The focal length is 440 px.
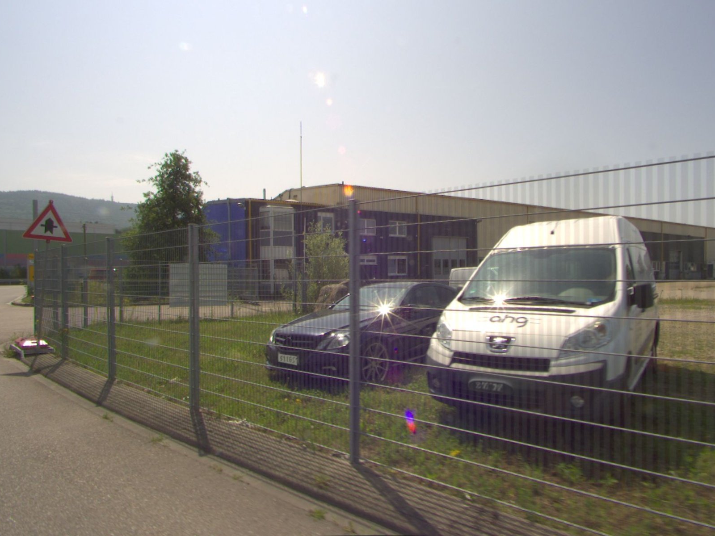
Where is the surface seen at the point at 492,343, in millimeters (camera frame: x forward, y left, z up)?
(3894, -1217, -651)

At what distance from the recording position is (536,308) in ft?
13.7

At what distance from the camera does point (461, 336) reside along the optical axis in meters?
4.16

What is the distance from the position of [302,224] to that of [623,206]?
1222 inches

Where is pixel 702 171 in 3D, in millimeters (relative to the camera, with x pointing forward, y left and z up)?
(2119, -1710, 459)

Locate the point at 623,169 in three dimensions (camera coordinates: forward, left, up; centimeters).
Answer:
(239, -148, 52)

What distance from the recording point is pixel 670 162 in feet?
7.50

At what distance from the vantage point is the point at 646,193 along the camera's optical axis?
2.35 m

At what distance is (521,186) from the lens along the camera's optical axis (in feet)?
8.93

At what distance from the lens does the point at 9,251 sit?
5945cm

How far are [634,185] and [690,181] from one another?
0.26 meters

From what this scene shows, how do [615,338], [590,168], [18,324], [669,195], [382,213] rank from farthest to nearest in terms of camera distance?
[382,213], [18,324], [615,338], [590,168], [669,195]

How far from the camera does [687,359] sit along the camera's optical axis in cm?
755

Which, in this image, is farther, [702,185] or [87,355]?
[87,355]

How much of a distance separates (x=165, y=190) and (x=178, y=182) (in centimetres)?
102

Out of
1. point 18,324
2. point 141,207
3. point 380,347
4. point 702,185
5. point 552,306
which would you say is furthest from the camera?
point 141,207

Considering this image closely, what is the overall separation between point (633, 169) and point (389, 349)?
433cm

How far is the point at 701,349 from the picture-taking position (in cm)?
851

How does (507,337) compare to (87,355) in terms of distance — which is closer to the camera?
(507,337)

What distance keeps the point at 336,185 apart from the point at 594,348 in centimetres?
3225

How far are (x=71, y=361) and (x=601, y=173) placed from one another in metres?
8.94

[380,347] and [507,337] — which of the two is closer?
[507,337]

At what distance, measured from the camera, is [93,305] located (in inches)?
289
